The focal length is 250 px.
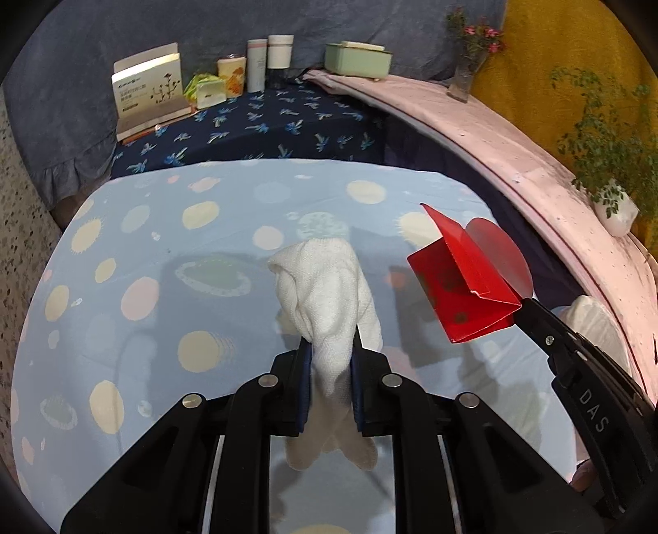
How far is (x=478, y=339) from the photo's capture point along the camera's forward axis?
0.20 m

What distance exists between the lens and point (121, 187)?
0.28 metres

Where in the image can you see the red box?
(465, 283)

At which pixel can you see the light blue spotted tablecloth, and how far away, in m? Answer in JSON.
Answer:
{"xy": [165, 246], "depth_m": 0.220}

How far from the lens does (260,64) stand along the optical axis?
1.896 ft

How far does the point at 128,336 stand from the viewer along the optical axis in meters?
0.16

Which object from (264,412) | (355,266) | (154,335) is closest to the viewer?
(264,412)

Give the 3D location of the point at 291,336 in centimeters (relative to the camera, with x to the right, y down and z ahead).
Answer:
(-2.9, 5.3, 18.5)

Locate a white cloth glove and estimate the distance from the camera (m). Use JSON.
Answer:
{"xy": [329, 287], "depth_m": 0.107}

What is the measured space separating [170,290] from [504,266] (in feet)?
0.85

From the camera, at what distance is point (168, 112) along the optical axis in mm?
442

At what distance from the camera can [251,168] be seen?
1.018 feet

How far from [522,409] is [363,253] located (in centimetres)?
22.4

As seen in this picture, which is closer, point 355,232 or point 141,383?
point 141,383

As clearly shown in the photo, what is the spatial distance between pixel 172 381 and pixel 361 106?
737 millimetres

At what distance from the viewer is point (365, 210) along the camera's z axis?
0.921 feet

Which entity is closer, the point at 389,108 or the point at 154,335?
the point at 154,335

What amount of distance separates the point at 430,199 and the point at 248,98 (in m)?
0.61

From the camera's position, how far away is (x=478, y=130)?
509mm

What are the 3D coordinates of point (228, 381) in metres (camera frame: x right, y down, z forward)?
(-0.073, 0.082, 0.157)
